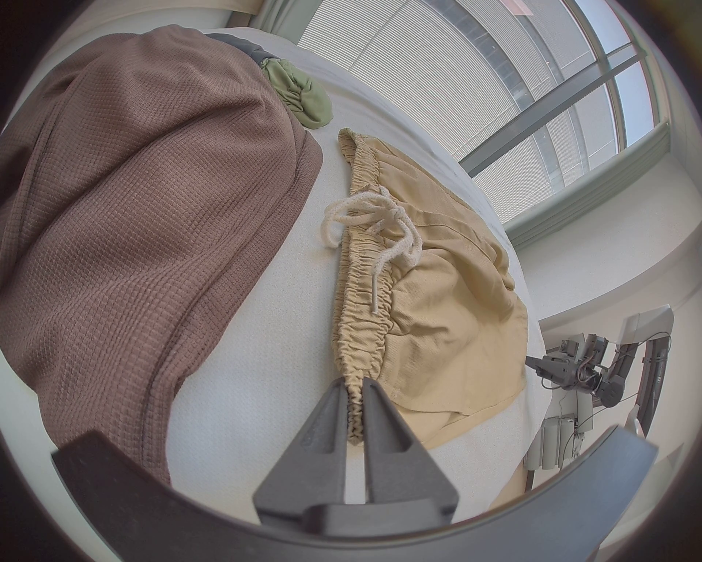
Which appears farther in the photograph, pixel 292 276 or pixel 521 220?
pixel 521 220

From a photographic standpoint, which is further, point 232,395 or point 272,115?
point 272,115

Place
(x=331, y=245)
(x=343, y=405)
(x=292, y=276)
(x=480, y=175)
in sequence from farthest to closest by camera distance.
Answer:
(x=480, y=175) > (x=331, y=245) > (x=292, y=276) > (x=343, y=405)

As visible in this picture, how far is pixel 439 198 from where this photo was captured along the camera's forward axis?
238 mm

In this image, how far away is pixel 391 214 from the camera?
0.132m

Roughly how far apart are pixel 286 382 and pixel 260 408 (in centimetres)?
1.8

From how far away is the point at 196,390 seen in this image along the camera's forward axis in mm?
62

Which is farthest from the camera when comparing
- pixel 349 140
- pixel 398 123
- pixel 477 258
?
pixel 398 123

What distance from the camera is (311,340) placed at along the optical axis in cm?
10.4

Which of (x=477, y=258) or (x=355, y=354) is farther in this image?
(x=477, y=258)

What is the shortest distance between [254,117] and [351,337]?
154mm

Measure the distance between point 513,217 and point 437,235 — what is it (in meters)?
2.002

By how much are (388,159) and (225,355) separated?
0.248m

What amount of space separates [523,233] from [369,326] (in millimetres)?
2123

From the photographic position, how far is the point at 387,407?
0.208 ft

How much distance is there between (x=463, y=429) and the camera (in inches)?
5.44

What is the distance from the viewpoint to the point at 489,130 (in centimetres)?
91.4

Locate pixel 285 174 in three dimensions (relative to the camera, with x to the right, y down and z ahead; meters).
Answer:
(-0.048, -0.080, 0.126)

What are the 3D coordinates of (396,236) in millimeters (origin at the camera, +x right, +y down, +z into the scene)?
(35, -34, 140)

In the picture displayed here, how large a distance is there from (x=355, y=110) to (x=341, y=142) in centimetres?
18.8

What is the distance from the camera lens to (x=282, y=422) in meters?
0.077

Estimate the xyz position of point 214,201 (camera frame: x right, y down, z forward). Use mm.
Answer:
(-71, -42, 82)

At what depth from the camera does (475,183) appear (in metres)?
1.171
